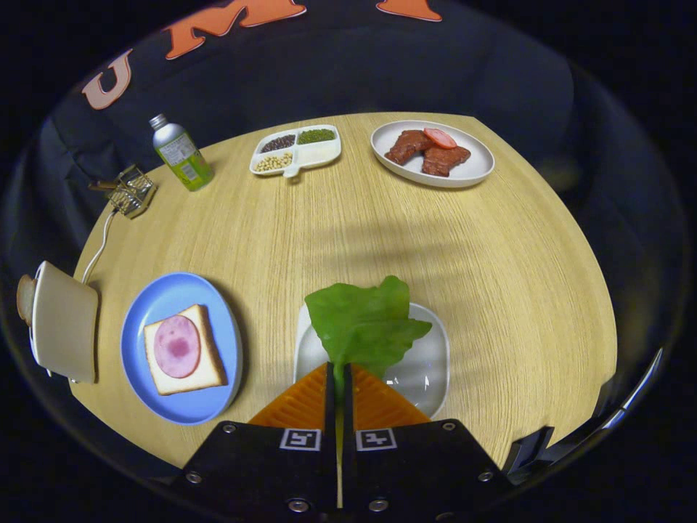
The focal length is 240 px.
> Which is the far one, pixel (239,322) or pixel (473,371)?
Pixel (239,322)
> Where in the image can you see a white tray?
(428,370)
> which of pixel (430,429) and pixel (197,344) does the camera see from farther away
Pixel (197,344)
